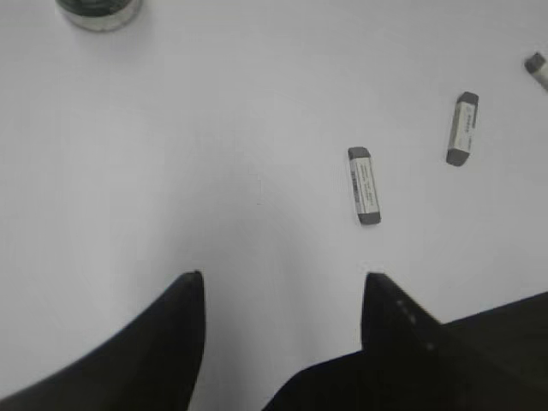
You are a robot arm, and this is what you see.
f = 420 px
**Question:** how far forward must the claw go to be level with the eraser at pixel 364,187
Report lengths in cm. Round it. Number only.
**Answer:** 22

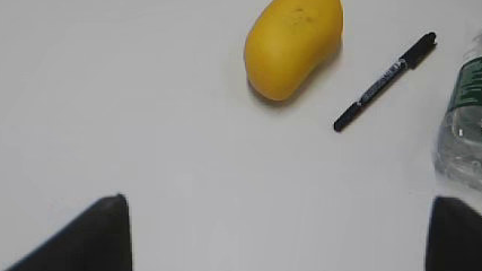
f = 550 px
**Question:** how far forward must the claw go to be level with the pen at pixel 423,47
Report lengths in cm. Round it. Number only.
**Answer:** 37

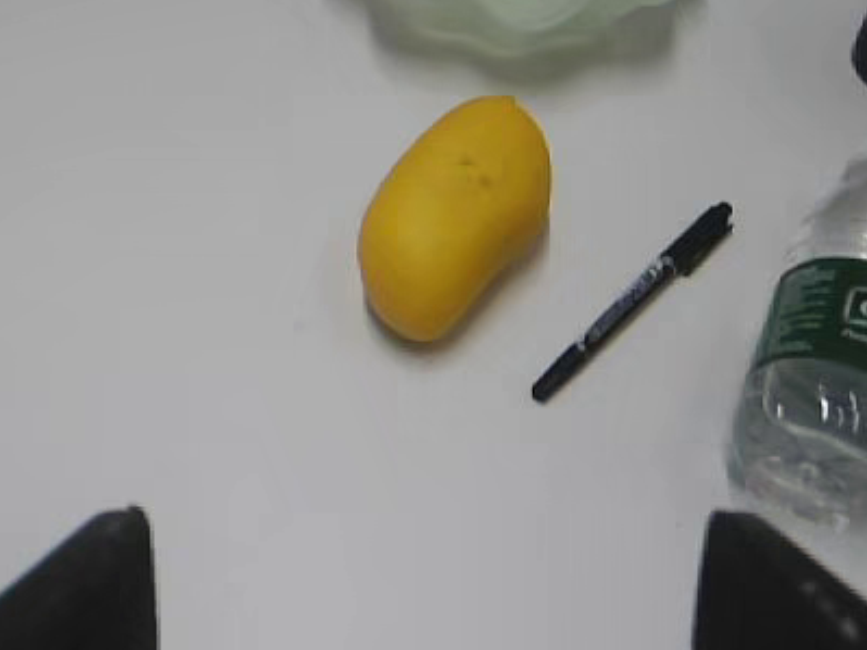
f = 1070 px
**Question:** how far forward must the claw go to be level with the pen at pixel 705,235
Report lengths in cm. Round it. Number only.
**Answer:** 36

